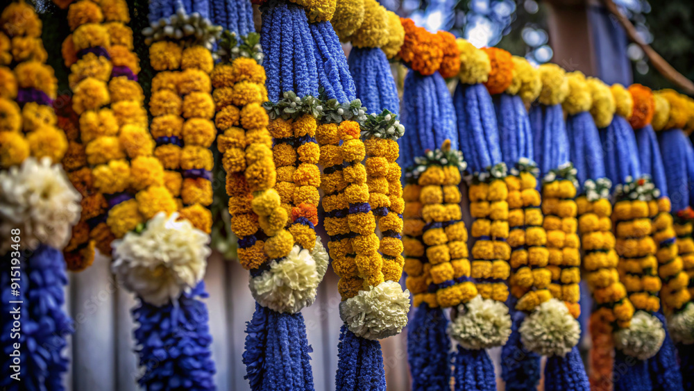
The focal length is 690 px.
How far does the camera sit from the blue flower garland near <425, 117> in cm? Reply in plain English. Looking through the camera, the blue flower garland near <425, 117> is about 110.8 cm away.
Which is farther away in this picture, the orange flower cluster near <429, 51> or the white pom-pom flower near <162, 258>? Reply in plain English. In terms of distance to the camera, between the orange flower cluster near <429, 51> and the white pom-pom flower near <162, 258> the larger belongs to the orange flower cluster.
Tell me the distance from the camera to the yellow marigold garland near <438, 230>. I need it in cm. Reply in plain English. The z-distance from the camera to the yellow marigold garland near <438, 230> is 107.7 cm.
